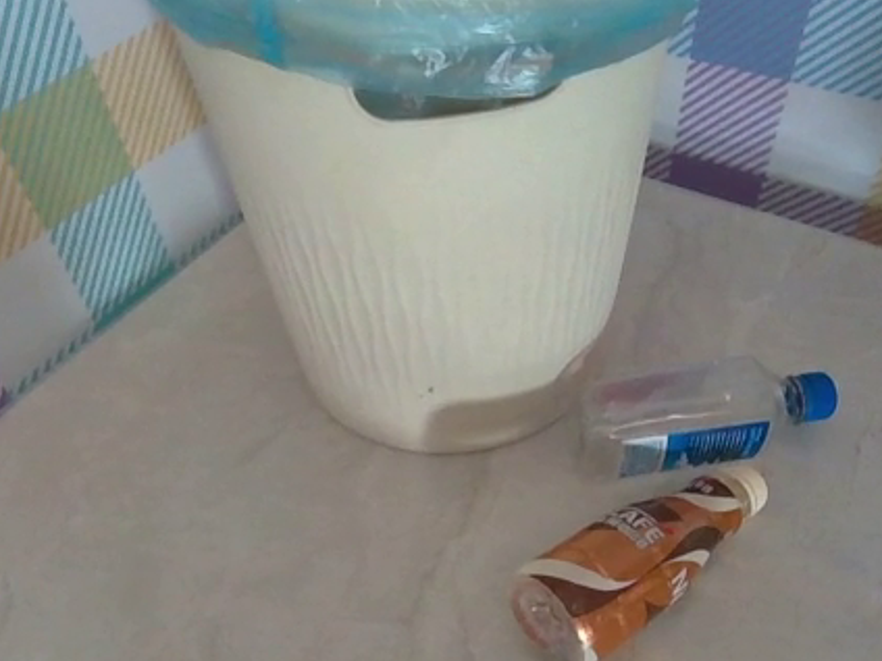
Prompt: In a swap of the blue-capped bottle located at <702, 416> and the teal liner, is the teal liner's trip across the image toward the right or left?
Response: right

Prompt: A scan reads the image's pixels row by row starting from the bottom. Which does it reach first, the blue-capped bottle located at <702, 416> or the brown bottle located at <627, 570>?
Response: the brown bottle

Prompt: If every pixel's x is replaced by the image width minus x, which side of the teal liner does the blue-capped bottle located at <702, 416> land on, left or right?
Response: left

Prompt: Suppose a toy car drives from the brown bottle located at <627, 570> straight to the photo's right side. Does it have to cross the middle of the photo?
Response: no

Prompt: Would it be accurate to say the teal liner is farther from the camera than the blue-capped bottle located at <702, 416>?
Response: no

